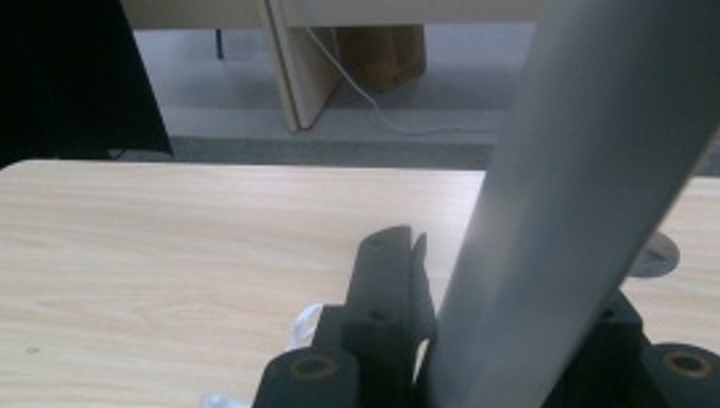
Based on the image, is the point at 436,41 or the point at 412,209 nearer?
the point at 412,209

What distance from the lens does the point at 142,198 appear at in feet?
1.62

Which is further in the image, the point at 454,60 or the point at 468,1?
the point at 454,60

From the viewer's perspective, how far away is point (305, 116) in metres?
1.85

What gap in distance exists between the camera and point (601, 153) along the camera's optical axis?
4.5cm

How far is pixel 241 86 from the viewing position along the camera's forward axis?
218.3 centimetres

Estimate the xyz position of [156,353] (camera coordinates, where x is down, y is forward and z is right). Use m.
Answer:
(0.089, 0.352, -0.120)

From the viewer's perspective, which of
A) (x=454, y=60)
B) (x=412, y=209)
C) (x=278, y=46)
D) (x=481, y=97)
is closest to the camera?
(x=412, y=209)

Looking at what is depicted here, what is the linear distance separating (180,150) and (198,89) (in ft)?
1.40

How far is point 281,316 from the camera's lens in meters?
0.36

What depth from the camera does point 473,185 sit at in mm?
439

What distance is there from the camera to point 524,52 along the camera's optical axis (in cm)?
212.6

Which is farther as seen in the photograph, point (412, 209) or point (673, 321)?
point (412, 209)

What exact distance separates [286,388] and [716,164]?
5.479 feet

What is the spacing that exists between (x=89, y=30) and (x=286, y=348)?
1.24 metres

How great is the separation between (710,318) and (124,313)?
0.36 meters

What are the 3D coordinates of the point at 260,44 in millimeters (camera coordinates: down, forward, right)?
(-651, 2457, -400)

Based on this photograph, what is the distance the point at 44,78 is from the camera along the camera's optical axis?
52.01 inches

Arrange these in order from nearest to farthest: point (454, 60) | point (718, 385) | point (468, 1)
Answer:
point (718, 385)
point (468, 1)
point (454, 60)

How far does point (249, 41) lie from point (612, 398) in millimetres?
2559

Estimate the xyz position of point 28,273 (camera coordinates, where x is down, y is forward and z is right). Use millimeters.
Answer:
(50, 435, -236)

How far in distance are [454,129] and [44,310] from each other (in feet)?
4.85

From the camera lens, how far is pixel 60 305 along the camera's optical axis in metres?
0.40
